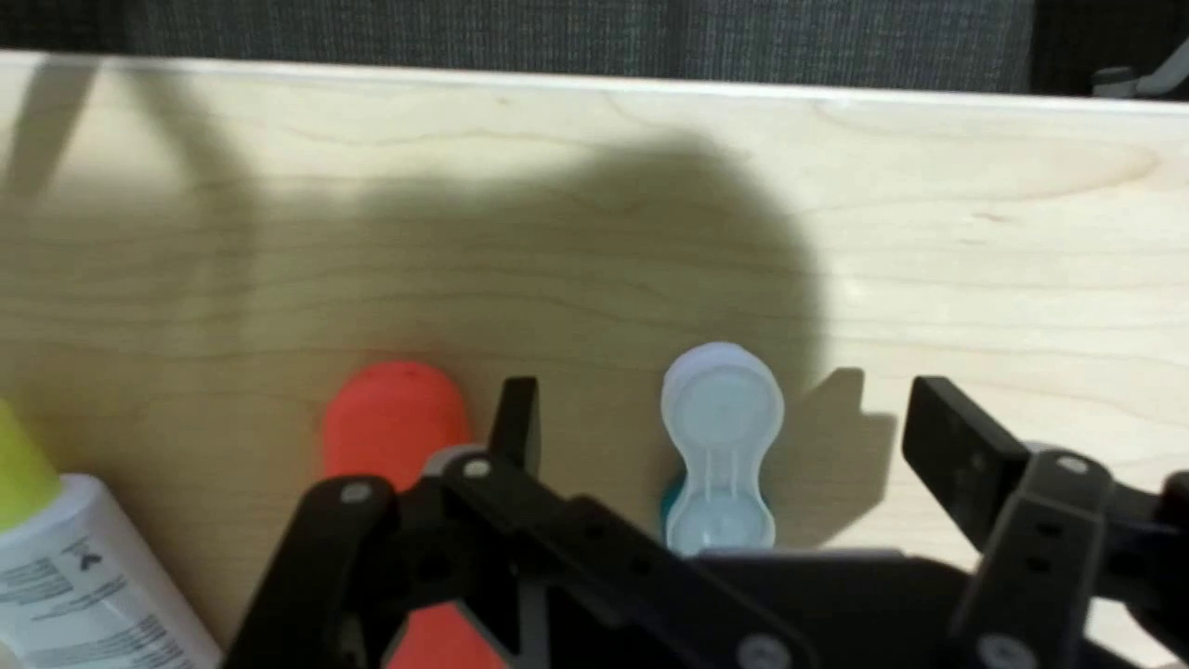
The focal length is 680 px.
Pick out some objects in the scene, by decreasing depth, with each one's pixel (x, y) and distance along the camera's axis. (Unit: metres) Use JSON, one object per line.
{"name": "white bottle", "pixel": [81, 587], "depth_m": 0.167}
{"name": "red plastic object", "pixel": [386, 421], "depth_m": 0.162}

